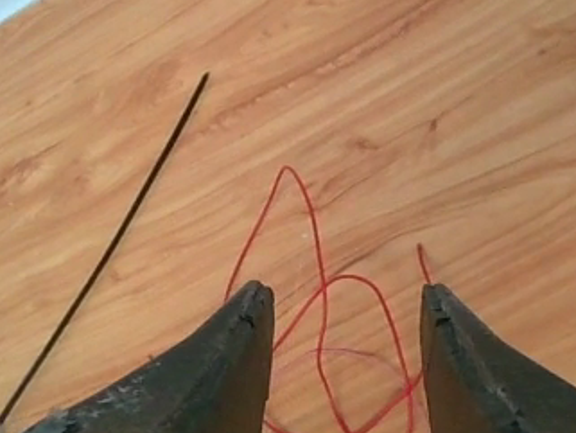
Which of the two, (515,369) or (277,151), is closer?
(515,369)

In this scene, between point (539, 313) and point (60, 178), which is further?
point (60, 178)

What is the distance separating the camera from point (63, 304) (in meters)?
0.419

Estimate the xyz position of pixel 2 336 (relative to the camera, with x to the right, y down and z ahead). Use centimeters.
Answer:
(-16.8, 7.1, 43.0)

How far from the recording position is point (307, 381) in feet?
1.099

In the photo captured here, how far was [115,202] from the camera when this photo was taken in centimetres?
43.4

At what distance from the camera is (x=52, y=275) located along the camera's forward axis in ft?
1.417

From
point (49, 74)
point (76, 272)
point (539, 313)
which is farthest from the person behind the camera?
point (49, 74)

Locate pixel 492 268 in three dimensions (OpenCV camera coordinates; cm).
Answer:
(9.5, 2.4, 31.7)

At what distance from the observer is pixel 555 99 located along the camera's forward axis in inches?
13.20

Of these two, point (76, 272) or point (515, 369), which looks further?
point (76, 272)

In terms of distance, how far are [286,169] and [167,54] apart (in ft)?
0.447

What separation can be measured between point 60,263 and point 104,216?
0.127 feet

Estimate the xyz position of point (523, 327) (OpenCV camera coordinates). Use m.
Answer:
(0.104, 0.049, 0.301)

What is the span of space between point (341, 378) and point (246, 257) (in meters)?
0.087

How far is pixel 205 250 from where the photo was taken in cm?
39.1

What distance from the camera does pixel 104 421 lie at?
0.079 metres

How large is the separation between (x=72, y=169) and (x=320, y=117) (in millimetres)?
172

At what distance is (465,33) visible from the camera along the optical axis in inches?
14.69

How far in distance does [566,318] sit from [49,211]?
319 mm

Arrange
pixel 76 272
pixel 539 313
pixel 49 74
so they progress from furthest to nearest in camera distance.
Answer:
pixel 49 74
pixel 76 272
pixel 539 313

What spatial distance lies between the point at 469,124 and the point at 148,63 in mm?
226

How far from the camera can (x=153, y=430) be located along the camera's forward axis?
0.075 metres
